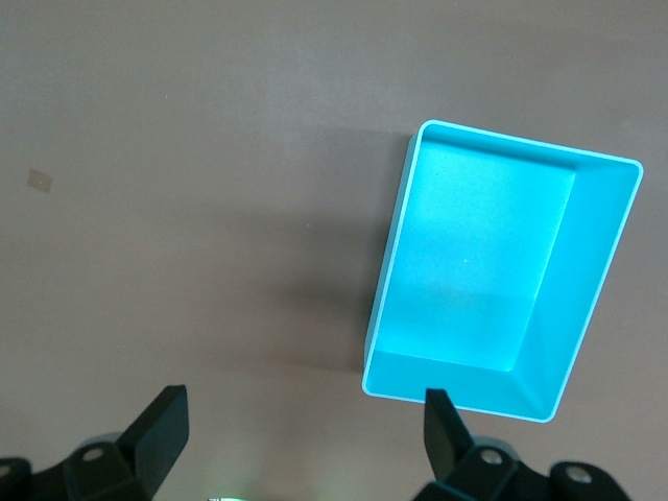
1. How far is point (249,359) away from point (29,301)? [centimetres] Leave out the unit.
31.8
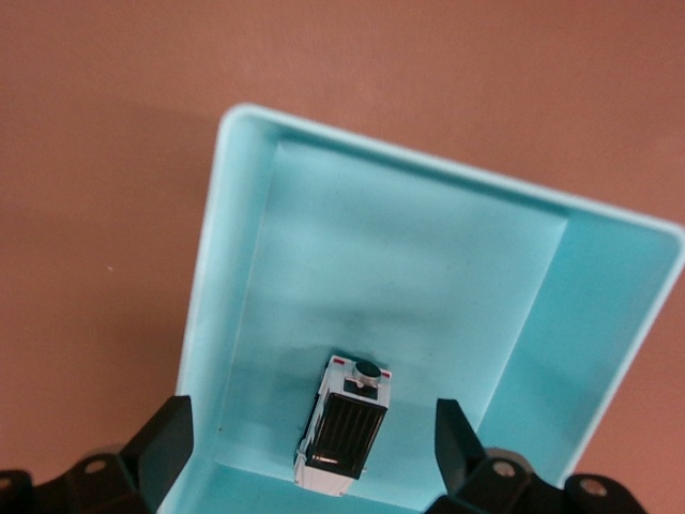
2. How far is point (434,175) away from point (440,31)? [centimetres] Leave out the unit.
9.2
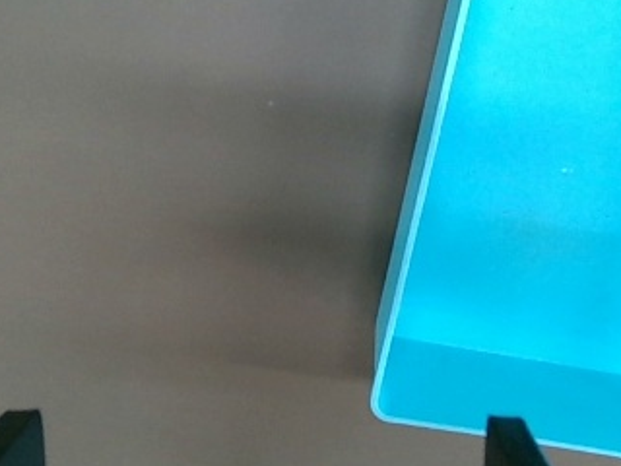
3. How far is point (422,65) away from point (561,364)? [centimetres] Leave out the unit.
25.7
